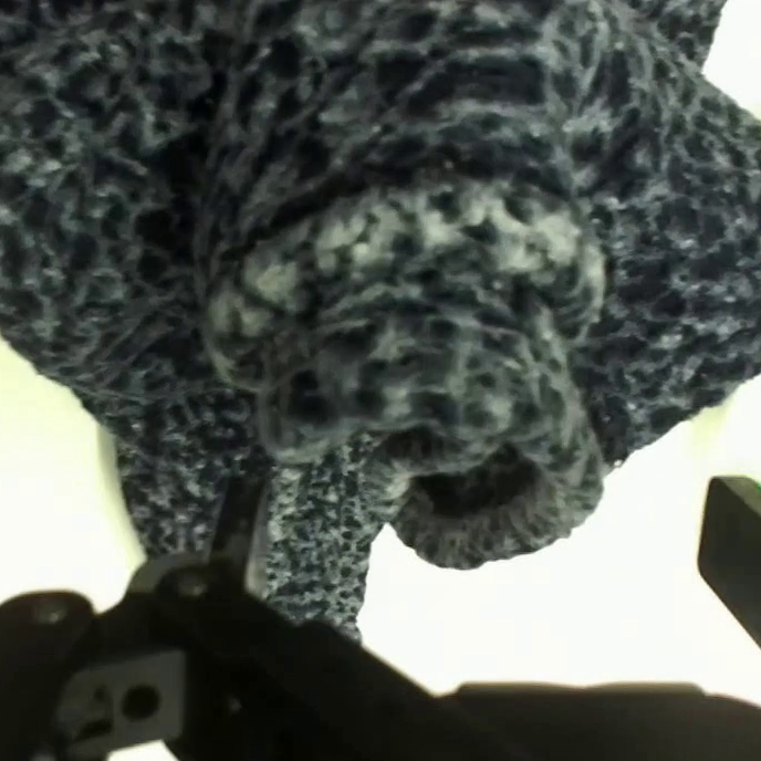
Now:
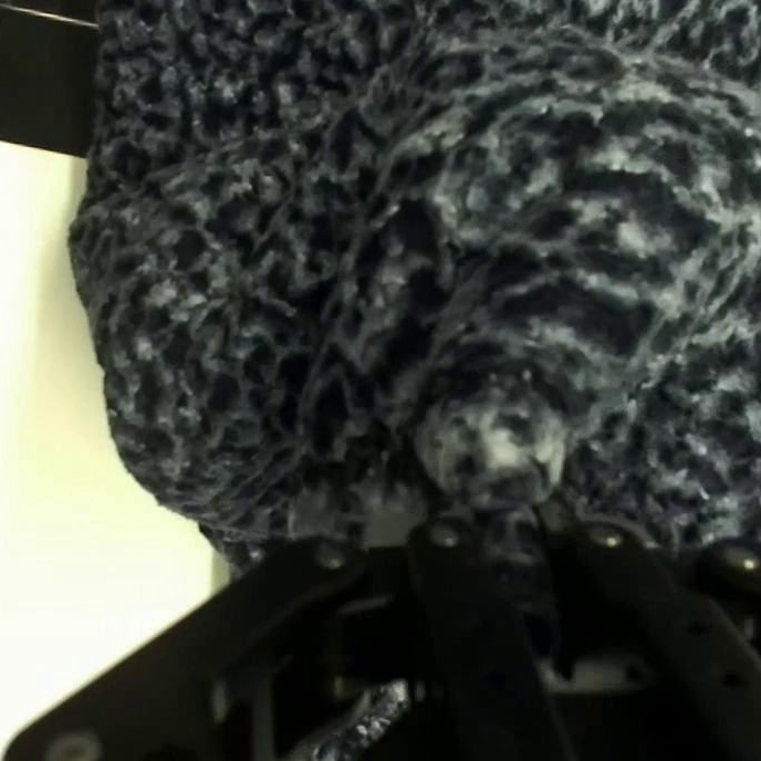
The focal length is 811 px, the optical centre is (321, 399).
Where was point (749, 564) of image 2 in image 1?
on the gripper
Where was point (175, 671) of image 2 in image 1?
on the gripper
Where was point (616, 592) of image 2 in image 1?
on the gripper
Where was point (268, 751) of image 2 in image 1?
on the gripper
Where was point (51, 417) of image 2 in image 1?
out of view
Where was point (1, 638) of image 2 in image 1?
out of view
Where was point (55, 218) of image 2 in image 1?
out of view
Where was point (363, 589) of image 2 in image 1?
on the gripper
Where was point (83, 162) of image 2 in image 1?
out of view
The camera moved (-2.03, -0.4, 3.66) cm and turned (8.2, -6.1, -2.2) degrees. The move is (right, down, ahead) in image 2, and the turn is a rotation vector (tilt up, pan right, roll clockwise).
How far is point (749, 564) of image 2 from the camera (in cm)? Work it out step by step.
Same point in image 1: it moves with the camera, so can't triangulate
Estimated depth ≈ 11.7 cm
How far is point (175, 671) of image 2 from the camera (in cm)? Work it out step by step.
Same point in image 1: it moves with the camera, so can't triangulate
Estimated depth ≈ 9.6 cm
